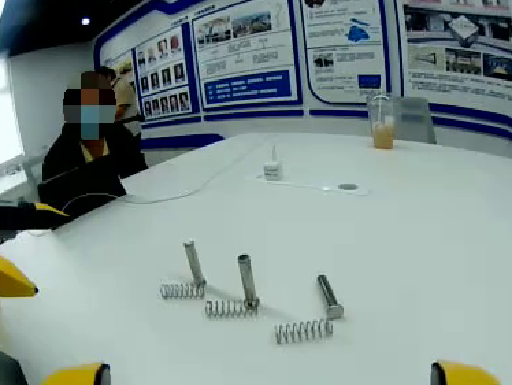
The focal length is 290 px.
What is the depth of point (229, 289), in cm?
31.8
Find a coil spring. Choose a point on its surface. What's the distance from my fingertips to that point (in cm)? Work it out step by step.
Where the fingertips would meet: pixel (280, 363), depth ≈ 12.5 cm
Coil spring: pixel (314, 330), depth ≈ 24.6 cm
Ahead = object depth − fingertip depth = 24.6 − 12.5 = 12.1 cm
Right of the fingertips ≈ 3.4 cm
Down from the fingertips ≈ 2.7 cm
Distance = √(ahead² + right² + down²) = √(12.1² + 3.4² + 2.7²) = 12.9 cm
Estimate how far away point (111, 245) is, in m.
0.443
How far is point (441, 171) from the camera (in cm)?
62.9
